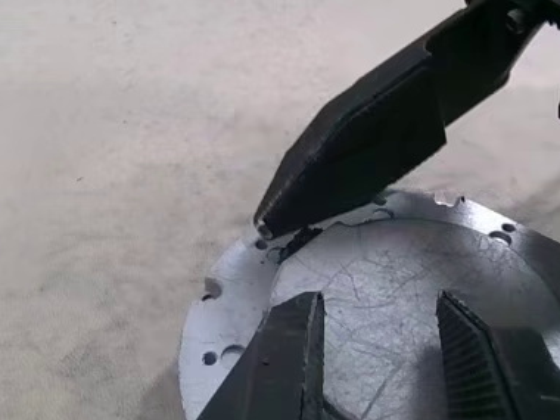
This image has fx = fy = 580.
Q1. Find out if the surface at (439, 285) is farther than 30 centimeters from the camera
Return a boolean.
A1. false

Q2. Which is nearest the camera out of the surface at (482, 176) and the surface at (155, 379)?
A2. surface at (155, 379)

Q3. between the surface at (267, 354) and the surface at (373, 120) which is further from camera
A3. surface at (373, 120)

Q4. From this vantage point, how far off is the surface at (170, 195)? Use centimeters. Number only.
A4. 18.0

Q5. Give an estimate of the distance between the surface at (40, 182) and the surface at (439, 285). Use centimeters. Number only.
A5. 13.1

